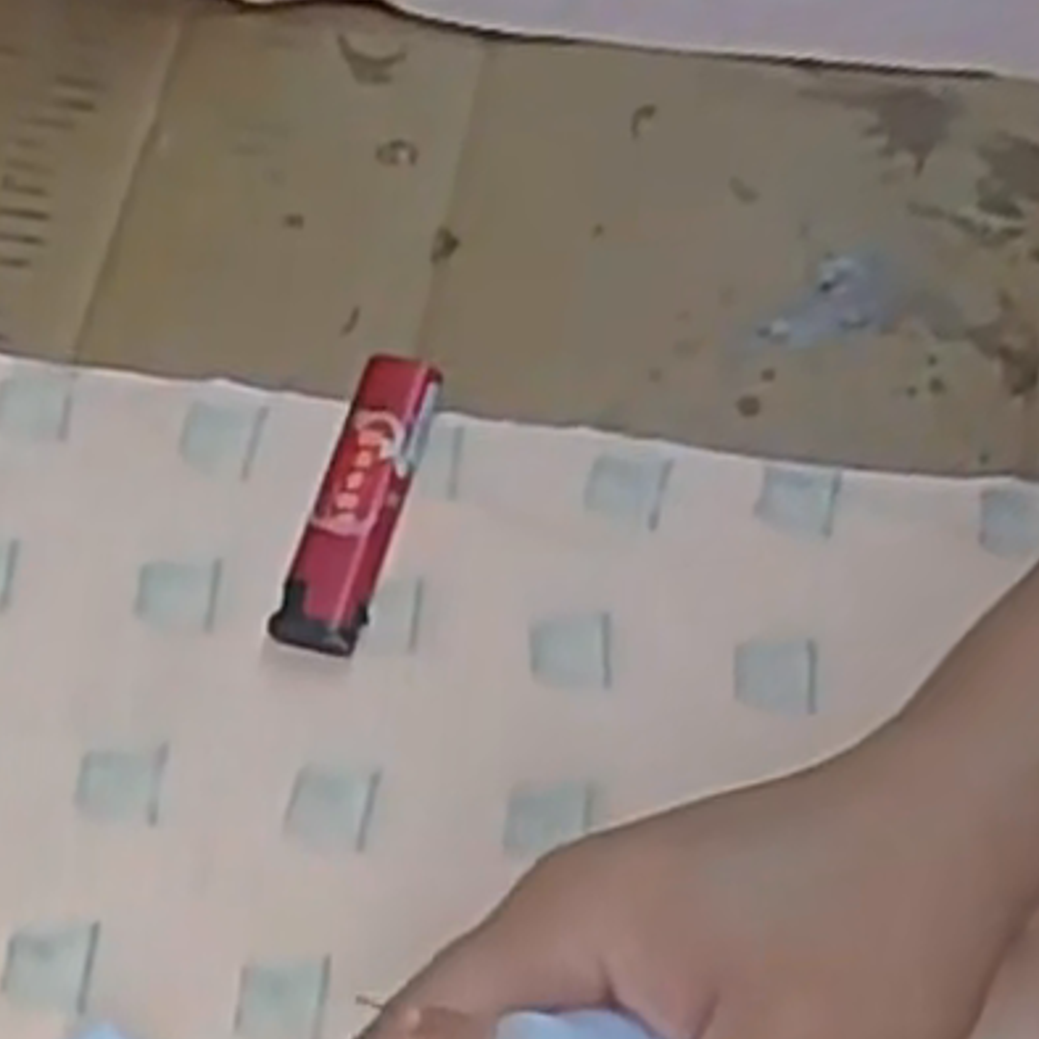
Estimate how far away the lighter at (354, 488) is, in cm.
45.2
